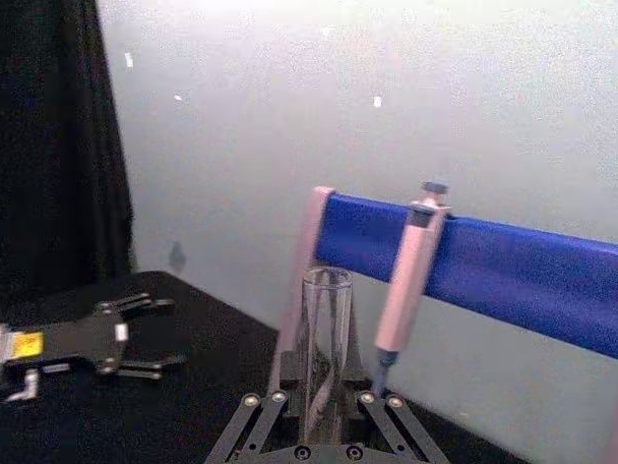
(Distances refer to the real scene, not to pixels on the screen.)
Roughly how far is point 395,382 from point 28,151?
0.862 meters

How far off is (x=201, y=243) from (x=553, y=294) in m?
0.642

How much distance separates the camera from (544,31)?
346mm

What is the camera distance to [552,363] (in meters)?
0.394

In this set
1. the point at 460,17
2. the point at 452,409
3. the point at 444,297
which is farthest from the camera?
the point at 452,409

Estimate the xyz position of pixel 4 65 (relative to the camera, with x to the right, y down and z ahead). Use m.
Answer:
(-0.607, -0.332, 0.783)

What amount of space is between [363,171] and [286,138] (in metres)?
0.141

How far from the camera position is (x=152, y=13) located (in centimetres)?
74.6

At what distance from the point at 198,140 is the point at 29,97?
41.4 centimetres

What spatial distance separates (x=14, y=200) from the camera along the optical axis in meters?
0.834

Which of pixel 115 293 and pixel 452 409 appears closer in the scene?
pixel 452 409

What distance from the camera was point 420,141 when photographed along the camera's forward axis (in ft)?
1.453

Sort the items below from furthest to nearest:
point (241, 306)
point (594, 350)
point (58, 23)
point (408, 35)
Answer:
point (58, 23) > point (241, 306) > point (408, 35) > point (594, 350)

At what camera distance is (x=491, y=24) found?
0.373m

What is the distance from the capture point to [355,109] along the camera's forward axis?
491 mm

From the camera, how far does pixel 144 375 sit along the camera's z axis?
14.16 inches

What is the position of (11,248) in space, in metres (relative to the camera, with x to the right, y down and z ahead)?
(-0.643, 0.036, 0.845)

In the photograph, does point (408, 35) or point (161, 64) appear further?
point (161, 64)

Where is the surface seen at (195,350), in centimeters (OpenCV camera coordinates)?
(-17.2, 17.9, 60.0)

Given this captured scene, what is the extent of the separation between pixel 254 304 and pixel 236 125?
309mm

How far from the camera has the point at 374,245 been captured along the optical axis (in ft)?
1.201

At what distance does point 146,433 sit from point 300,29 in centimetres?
52.4
